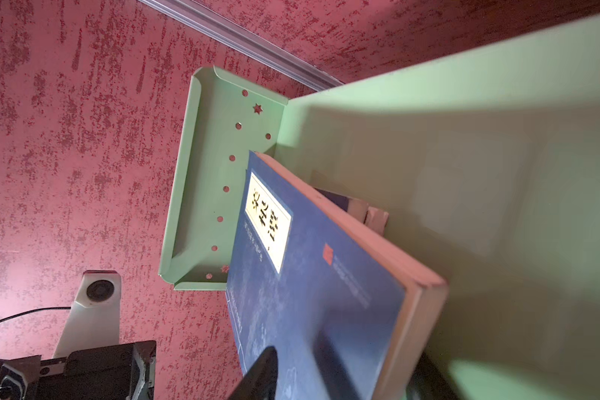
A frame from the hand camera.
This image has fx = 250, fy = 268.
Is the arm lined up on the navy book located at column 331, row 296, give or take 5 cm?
yes
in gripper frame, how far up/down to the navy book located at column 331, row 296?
up: 2.5 cm
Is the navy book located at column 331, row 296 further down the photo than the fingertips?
no
